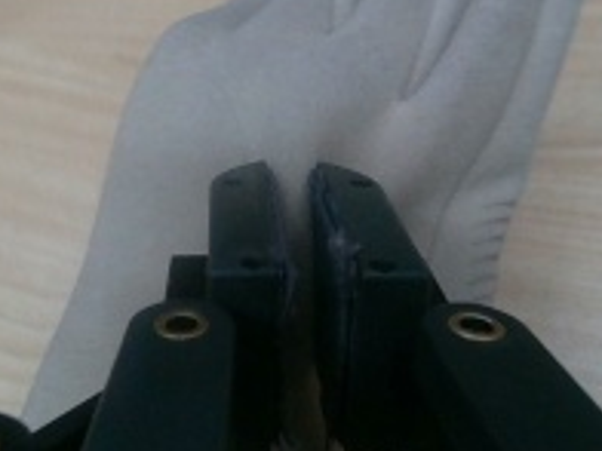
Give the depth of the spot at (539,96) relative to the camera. 6.8 in
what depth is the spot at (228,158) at 6.3 in
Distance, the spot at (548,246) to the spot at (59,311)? 5.4 in
